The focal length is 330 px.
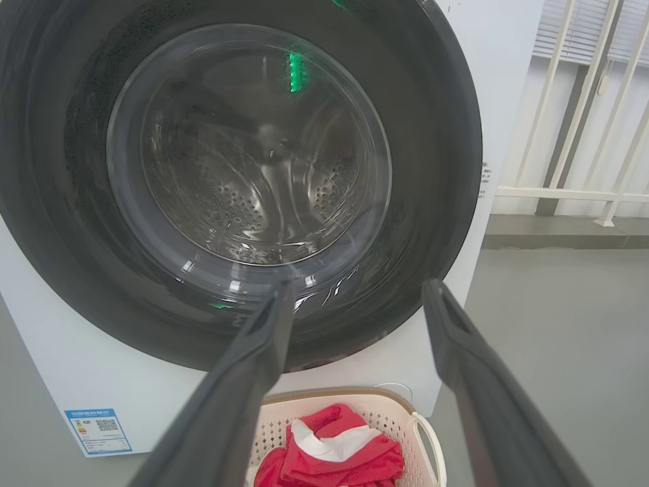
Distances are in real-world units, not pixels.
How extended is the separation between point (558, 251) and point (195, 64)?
1.602 metres

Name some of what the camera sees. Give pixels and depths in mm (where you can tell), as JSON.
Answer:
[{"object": "cream basket", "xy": [422, 433]}, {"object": "red clothes", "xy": [337, 453], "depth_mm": 404}]

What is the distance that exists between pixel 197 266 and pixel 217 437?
0.411 m

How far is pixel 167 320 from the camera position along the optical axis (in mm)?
407

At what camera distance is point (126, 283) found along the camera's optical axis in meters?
0.387

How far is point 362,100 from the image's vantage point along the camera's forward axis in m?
0.349

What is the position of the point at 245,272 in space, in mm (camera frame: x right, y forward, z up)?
(-107, 469, -41)

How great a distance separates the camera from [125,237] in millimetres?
389

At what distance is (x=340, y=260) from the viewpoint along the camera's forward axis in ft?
1.498

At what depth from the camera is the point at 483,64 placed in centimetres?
35.4

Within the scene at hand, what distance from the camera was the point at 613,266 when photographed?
4.194ft

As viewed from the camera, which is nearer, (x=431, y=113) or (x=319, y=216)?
(x=431, y=113)

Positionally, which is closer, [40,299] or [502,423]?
[502,423]

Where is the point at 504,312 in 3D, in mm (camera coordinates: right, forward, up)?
(567, 972, -217)

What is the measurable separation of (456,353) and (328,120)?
345 millimetres

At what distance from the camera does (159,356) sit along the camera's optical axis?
16.73 inches

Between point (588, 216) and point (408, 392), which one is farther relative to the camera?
point (588, 216)
